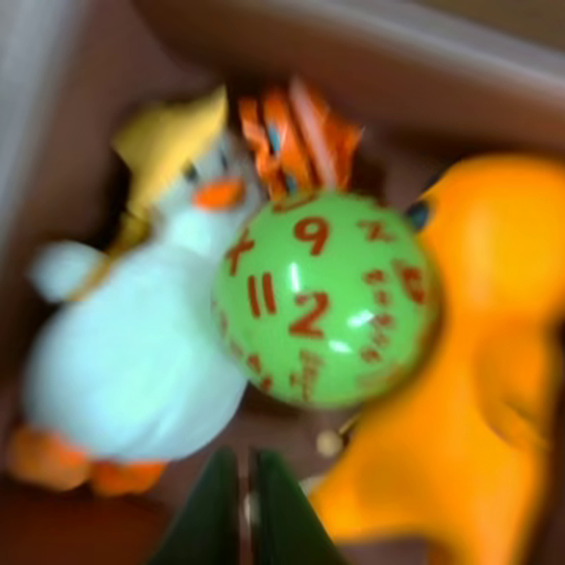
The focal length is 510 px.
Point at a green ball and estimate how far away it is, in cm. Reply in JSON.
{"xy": [325, 291], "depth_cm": 12.6}
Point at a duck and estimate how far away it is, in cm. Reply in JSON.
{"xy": [440, 471], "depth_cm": 14.4}
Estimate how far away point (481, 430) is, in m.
0.14
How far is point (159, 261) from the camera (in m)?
0.17
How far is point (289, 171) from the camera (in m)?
0.18
